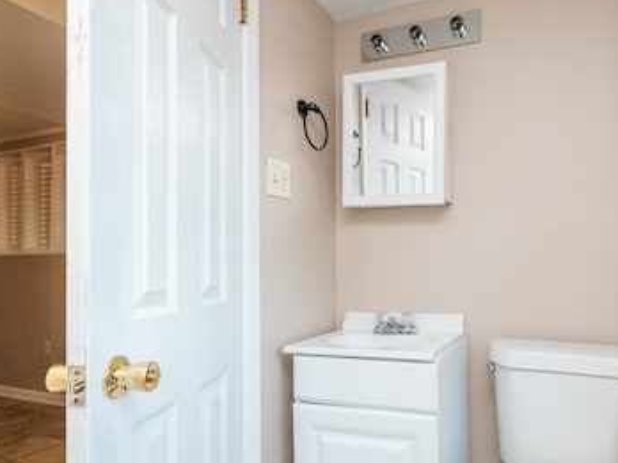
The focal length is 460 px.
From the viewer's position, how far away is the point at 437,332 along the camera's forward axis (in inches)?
63.9

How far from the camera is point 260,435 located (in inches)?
53.0

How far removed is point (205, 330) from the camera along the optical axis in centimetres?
114

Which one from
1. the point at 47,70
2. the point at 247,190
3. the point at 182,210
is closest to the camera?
the point at 182,210

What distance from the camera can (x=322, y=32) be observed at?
189cm

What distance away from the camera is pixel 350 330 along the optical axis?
1.79 m

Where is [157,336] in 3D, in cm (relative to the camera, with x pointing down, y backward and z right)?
(21, -95, -29)

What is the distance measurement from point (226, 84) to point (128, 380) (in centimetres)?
82

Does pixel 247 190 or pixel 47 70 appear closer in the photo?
pixel 247 190

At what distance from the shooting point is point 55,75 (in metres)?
2.67

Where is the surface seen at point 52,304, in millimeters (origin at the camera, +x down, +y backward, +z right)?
(617, -4065, -2006)

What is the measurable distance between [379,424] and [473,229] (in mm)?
786

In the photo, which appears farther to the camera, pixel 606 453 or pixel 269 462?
pixel 269 462

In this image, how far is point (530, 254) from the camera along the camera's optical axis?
59.5 inches

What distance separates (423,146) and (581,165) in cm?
56

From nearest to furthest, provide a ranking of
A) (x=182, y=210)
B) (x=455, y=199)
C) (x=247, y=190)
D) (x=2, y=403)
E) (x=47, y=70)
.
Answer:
(x=182, y=210), (x=247, y=190), (x=455, y=199), (x=47, y=70), (x=2, y=403)

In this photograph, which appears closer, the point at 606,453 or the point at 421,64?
the point at 606,453

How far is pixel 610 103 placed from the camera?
143cm

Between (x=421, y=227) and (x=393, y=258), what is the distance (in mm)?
163

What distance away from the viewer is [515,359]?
4.19 feet

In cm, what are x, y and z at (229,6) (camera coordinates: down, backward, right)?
(-60, -136, -19)

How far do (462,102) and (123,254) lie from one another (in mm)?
1341

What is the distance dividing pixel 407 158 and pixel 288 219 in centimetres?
51
